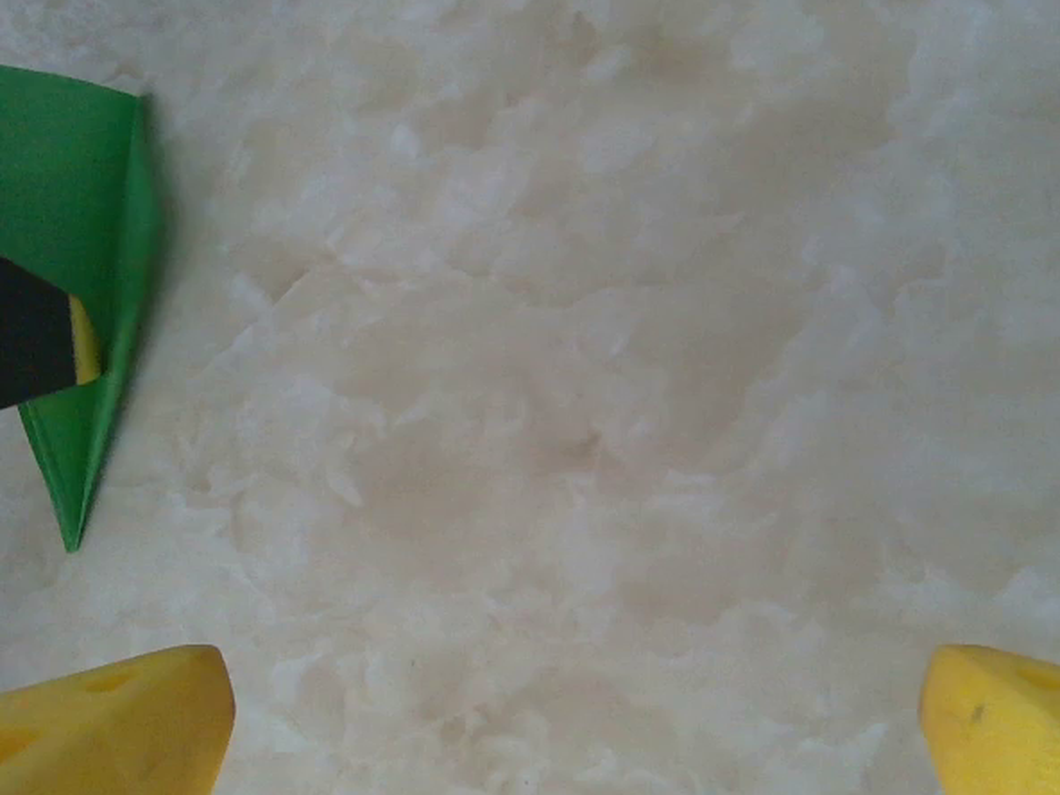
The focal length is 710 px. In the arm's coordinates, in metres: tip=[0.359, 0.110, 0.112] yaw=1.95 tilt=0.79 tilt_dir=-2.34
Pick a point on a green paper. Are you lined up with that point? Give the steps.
Green paper: pixel (77, 183)
Going straight down, the gripper lands at: (725, 641)
Gap right in the image ≈ -0.263 m
Gap up in the image ≈ 0.186 m
Image right, in the arm's axes = (cos(yaw), sin(yaw)) = (cos(1.95), sin(1.95)) = (-0.370, 0.929)
Image up, in the arm's axes = (-sin(yaw), cos(yaw)) = (-0.929, -0.370)
Move = gap right · image right + gap up · image up = -0.263 · (-0.370, 0.929) + 0.186 · (-0.929, -0.370) = (-0.075, -0.313) m
Target = tip + move = (0.359, 0.110) + (-0.075, -0.313) = (0.284, -0.203) m
Length of the move = √((-0.075)² + (-0.313)²) = 0.322 m
Lined up (within 0.02 m)? 0.322 ≥ 0.02, so no
